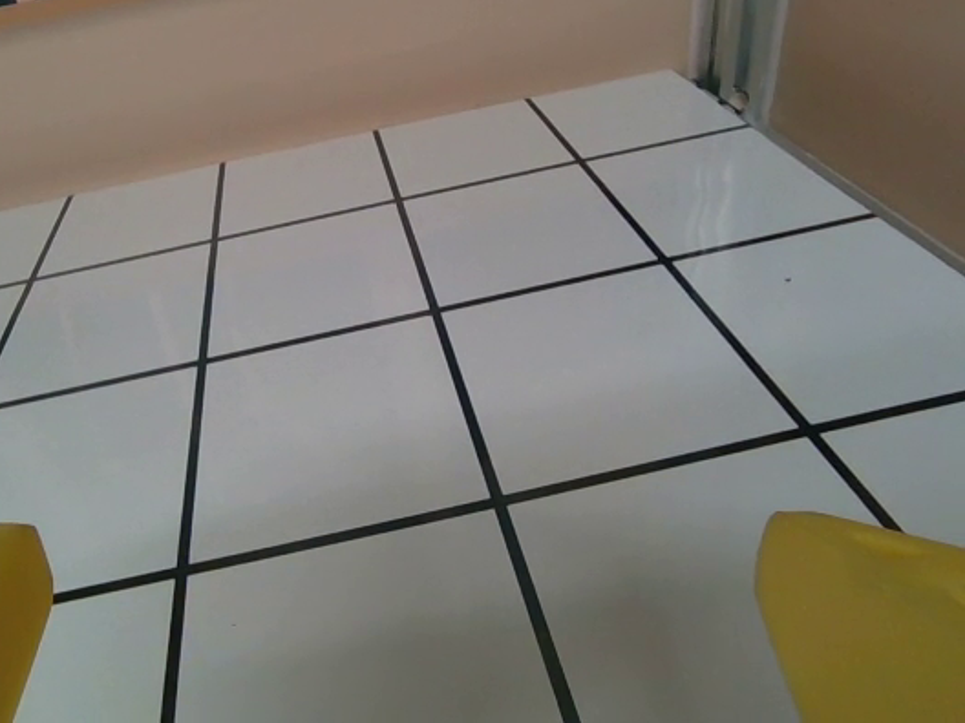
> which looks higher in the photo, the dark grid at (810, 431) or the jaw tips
In the photo, the dark grid at (810, 431) appears higher than the jaw tips.
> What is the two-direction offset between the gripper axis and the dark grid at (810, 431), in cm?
Shift 13.2cm right and 6.7cm down.
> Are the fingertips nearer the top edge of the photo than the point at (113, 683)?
Yes.
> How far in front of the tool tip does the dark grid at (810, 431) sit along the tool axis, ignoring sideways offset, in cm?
That'd be 11.4cm.
